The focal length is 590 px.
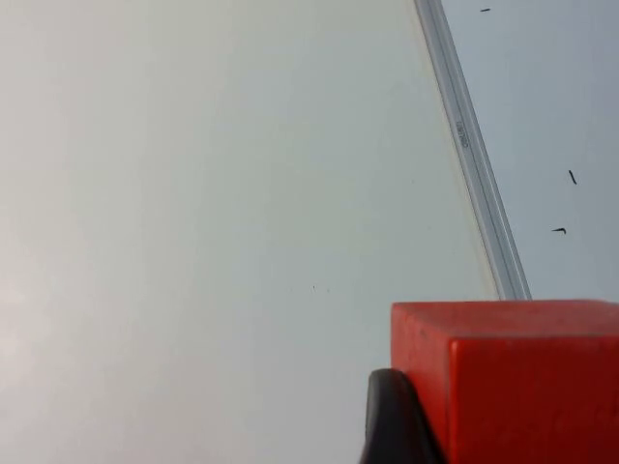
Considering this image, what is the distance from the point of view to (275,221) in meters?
0.42

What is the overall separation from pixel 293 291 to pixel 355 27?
0.738ft

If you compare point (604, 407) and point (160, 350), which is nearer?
point (604, 407)

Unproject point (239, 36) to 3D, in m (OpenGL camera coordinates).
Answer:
(-0.058, 0.164, -0.473)

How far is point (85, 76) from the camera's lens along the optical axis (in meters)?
0.46

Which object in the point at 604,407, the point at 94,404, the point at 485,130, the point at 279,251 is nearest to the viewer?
the point at 604,407

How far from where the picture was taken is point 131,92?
453 millimetres

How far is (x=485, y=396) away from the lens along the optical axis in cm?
9.2

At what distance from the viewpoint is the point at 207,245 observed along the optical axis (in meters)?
0.41

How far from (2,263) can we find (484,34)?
0.39 m

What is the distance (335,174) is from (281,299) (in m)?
0.10

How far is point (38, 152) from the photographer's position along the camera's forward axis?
1.420 feet

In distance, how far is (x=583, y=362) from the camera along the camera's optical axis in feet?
0.30

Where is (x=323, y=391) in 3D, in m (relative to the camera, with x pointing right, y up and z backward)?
(0.007, -0.094, -0.375)

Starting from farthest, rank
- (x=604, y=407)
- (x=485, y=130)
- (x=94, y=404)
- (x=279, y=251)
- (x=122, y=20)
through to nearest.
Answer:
(x=122, y=20) > (x=485, y=130) > (x=279, y=251) > (x=94, y=404) > (x=604, y=407)

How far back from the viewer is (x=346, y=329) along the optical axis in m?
0.39

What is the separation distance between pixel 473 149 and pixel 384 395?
1.190 feet

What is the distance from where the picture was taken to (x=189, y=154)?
43.5 centimetres

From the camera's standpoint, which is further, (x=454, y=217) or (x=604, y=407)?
(x=454, y=217)

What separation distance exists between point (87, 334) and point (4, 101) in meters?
0.20

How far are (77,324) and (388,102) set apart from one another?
0.27 metres

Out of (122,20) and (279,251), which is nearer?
(279,251)

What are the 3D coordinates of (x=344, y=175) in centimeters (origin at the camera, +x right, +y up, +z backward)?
(2.3, 4.9, -43.0)
